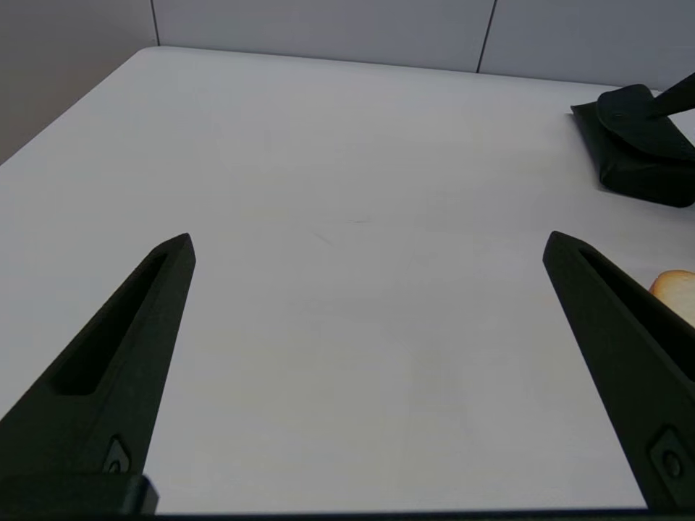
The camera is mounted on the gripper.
Find the distance between pixel (384,32) and the camera. Use centimeters. Just the number. Answer: 60.3
Which is at less depth: pixel (366,414) or pixel (489,355)? Answer: pixel (366,414)
Give me the direct distance from pixel (366,414) to pixel (384,32). Use centimeters. Just the number. Answer: 53.1
Could you estimate how much farther pixel (255,286) is from the camera than pixel (410,450)? Use centimeters. Just the number. Answer: 7.5
Compute the depth of pixel (271,500) in camera coordinates. Use centimeters. Just the number. Answer: 18.4
Can you tell how far pixel (108,323) is from the camera? Use centimeters. Just the number. Answer: 8.5
need distance pixel (108,323) to pixel (255,286)
Use centimeters. Just the number. Answer: 19.8
